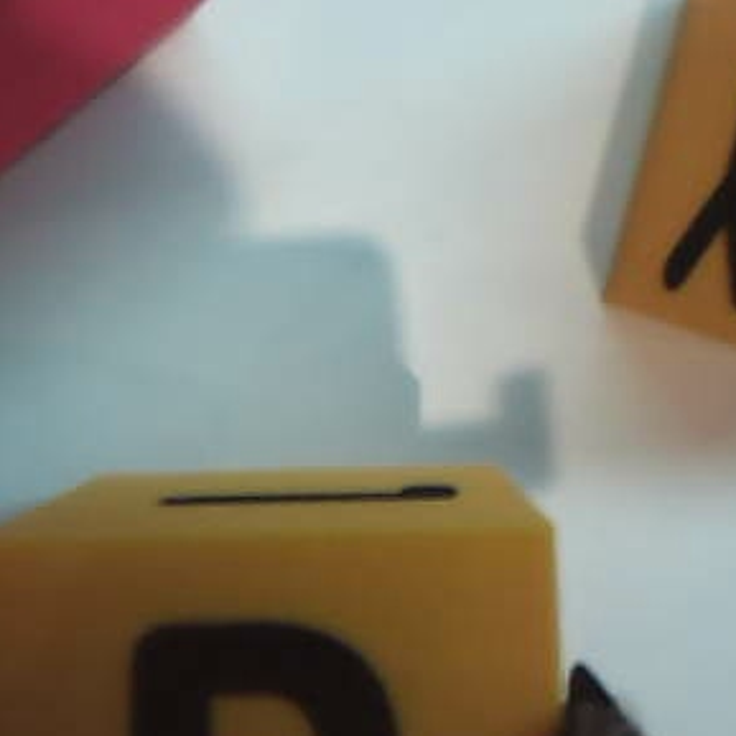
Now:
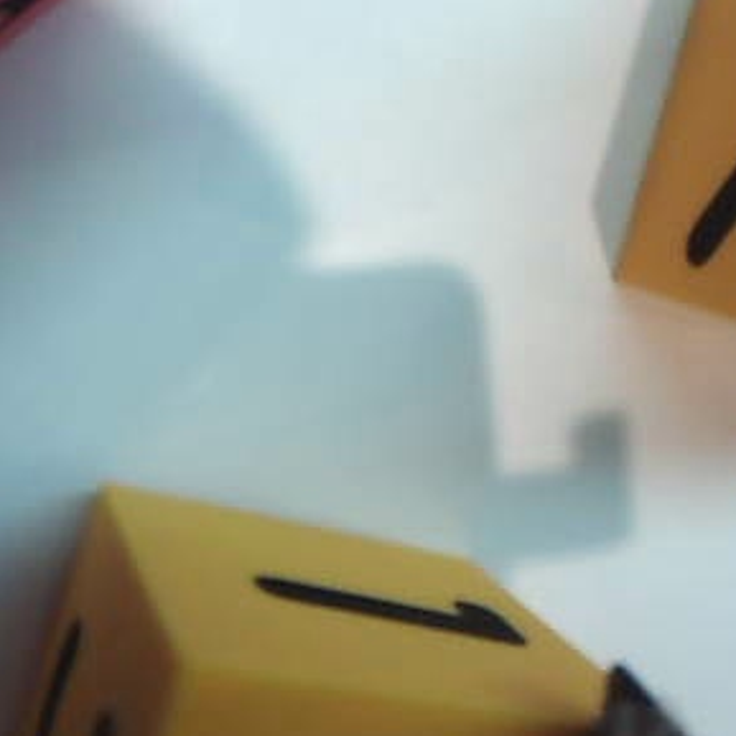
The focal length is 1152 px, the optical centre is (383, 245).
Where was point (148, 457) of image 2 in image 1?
[203, 457]
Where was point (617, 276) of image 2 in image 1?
[605, 299]
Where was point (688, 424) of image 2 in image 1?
[670, 430]
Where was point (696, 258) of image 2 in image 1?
[671, 284]
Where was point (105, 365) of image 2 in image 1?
[167, 378]
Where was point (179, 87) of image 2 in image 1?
[231, 142]
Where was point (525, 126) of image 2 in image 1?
[525, 172]
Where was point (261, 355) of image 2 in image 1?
[299, 370]
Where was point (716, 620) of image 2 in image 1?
[697, 603]
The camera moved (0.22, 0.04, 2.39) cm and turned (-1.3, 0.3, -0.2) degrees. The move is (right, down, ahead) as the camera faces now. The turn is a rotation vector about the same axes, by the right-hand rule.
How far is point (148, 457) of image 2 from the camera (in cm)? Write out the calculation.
In image 1: (203, 457)
Lens distortion: small
With the camera's turn undone = (203, 457) rotated by (1.3, -0.3, 0.2) degrees = (197, 430)
Shift in x = 197 - 148 = 49 px
Pixels from centre = 197 - 383 = -186 px
Depth = (focal length * move right - pixels from centre * move ahead) / shift = (1152 * 0.22 - (-186) * 2.39) / 49 = (253.44 - (-444.54)) / 49 = 697.98 / 49 = 14.2 cm
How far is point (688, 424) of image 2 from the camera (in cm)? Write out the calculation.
In image 1: (670, 430)
Lens distortion: small
With the camera's turn undone = (670, 430) rotated by (1.3, -0.3, 0.2) degrees = (662, 404)
Shift in x = 662 - 688 = -26 px
Pixels from centre = 662 - 383 = 279 px
Depth = (focal length * move right - pixels from centre * move ahead) / shift = (1152 * 0.22 - 279 * 2.39) / (-26) = (253.44 - 666.81) / (-26) = -413.37 / (-26) = 15.9 cm
